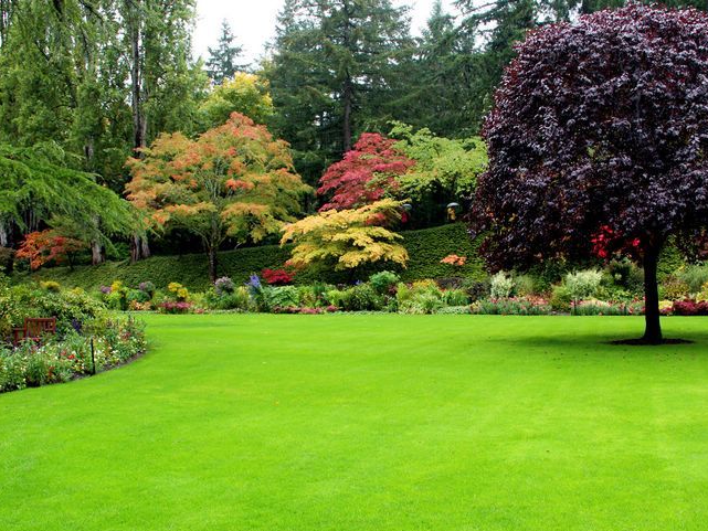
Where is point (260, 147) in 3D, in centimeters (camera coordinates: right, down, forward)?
(-389, -490, 3018)

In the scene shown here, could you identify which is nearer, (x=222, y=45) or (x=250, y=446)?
(x=250, y=446)

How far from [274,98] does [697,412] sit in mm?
34067

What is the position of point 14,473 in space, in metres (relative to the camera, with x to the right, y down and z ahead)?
(-2.45, 1.50, 5.30)

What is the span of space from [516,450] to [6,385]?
6547 mm

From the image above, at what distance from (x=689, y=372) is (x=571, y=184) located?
139 inches

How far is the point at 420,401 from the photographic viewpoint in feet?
25.2

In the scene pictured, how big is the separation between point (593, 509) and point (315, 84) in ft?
117

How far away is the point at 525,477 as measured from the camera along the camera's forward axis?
490cm

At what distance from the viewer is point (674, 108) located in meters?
11.3

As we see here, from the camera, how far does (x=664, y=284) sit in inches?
850

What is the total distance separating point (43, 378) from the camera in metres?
9.47

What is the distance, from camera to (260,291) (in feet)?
81.8

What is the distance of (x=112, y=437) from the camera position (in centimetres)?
631

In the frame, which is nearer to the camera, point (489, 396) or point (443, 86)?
point (489, 396)

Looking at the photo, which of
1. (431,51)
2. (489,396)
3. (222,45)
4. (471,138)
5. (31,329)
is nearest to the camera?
(489,396)

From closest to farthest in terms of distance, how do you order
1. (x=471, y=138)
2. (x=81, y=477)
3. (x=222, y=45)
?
(x=81, y=477), (x=471, y=138), (x=222, y=45)

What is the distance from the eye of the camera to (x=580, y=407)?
23.5ft

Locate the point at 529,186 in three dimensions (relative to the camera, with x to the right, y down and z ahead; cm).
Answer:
(285, -129, 1174)

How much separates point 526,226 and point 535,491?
25.7ft

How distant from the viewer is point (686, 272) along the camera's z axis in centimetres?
2145

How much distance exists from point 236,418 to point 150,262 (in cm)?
3050

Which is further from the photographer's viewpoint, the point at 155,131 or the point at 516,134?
the point at 155,131
